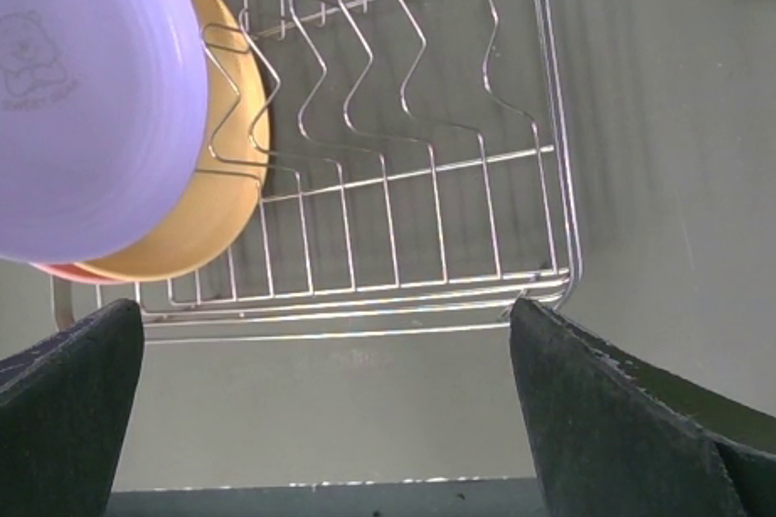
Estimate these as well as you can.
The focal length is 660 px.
If the robot grabbed at the view's centre and missed the bear emblem, on which side of the bear emblem did that attempt land, right or left?
[a] right
[b] left
a

Which side edge of the image is the bear emblem not close to, right or left?
[a] right
[b] left
a

